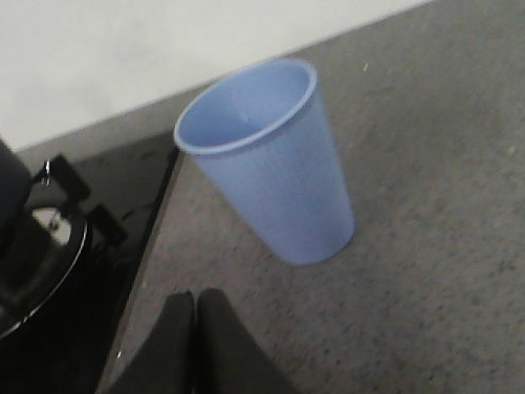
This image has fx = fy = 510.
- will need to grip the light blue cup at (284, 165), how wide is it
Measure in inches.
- roughly 2.7 in
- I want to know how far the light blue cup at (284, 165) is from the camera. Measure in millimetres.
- The light blue cup at (284, 165) sits about 253 mm away.
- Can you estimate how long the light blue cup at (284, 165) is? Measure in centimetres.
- I'd say 11.8 cm.
